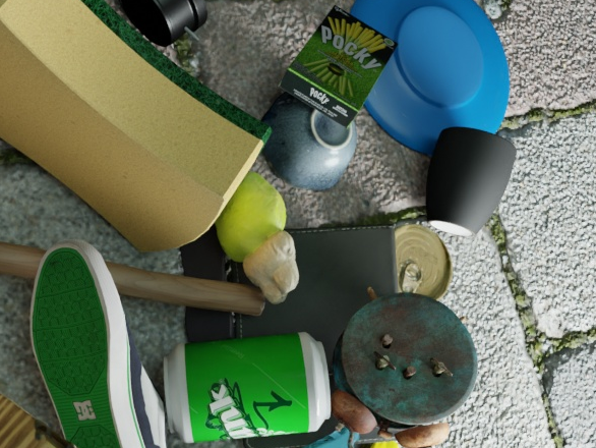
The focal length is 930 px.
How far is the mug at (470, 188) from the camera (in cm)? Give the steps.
Opposite edges: (469, 128), (469, 236)
Real size ≈ 11.7 cm
Size in pixels = 236 - 128 = 108 px
Depth = focal length * real size / size in pixels = 930 * 11.7 / 108 = 100.8 cm
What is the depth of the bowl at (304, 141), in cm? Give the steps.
Opposite edges: (262, 118), (352, 158)
Real size ≈ 10.0 cm
Size in pixels = sqrt((352 - 262)^2 + (158 - 118)^2) = 98 px
Depth = focal length * real size / size in pixels = 930 * 10.0 / 98 = 94.9 cm
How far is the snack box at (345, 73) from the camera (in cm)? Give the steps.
Opposite edges: (364, 23), (314, 107)
Real size ≈ 10.0 cm
Size in pixels = sqrt((364 - 314)^2 + (107 - 23)^2) = 98 px
Depth = focal length * real size / size in pixels = 930 * 10.0 / 98 = 94.9 cm
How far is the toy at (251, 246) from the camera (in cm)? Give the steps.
Opposite edges: (227, 203), (298, 283)
Real size ≈ 9.5 cm
Size in pixels = sqrt((298 - 227)^2 + (283 - 203)^2) = 107 px
Depth = focal length * real size / size in pixels = 930 * 9.5 / 107 = 82.6 cm
